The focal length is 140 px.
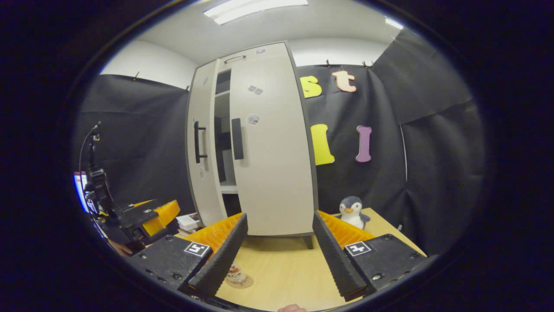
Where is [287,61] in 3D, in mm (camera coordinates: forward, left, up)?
(435, -38, 452)

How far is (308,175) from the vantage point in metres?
0.43

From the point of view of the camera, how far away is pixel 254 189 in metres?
0.45

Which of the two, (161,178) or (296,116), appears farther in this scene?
(161,178)

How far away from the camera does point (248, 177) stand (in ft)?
1.49

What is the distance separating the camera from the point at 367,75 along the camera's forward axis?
2.574ft

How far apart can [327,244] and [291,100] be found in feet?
1.51

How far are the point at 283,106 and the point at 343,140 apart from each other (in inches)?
25.93

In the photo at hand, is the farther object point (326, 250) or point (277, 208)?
point (277, 208)

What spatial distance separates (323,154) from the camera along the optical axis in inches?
37.35

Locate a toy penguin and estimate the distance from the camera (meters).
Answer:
(352, 209), 0.608 meters

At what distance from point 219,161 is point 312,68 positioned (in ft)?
3.69

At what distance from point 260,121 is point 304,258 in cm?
65.3

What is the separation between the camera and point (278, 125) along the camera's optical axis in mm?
441

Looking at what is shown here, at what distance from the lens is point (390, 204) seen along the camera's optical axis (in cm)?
83.7

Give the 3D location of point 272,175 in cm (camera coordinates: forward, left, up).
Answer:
(44.4, 1.6, -5.9)

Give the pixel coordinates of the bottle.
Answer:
[236,274]

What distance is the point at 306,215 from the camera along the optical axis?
431 millimetres

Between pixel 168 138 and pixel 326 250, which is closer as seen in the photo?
pixel 326 250
